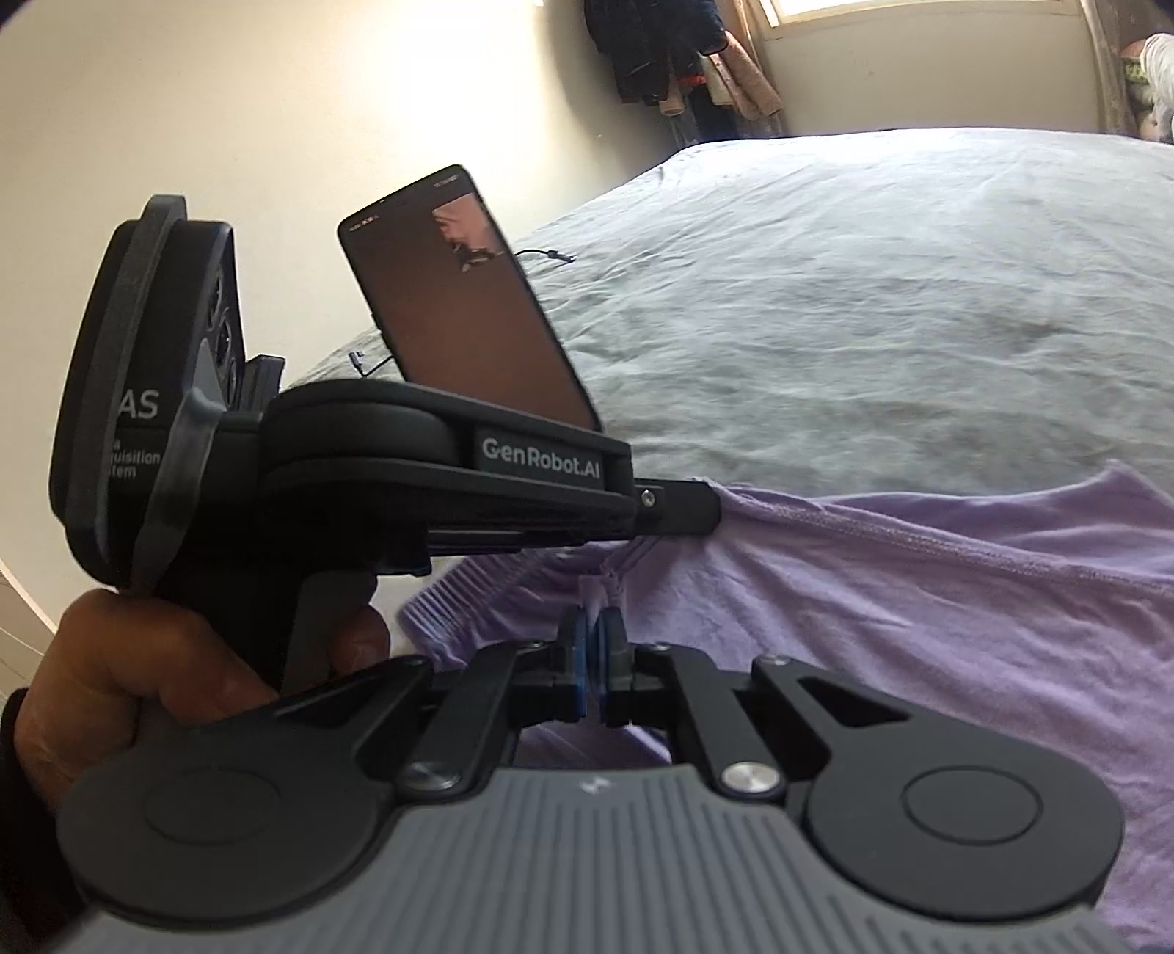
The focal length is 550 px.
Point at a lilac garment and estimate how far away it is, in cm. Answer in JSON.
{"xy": [1025, 614], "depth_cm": 12.9}
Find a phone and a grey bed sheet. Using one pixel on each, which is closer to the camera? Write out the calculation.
Phone: at (462, 323), depth ≈ 25.0 cm
Grey bed sheet: at (927, 310), depth ≈ 30.6 cm
Compare the depths: 25.0 < 30.6
Closer: phone
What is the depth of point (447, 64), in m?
1.46
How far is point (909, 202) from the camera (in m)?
0.51
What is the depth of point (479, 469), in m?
0.10
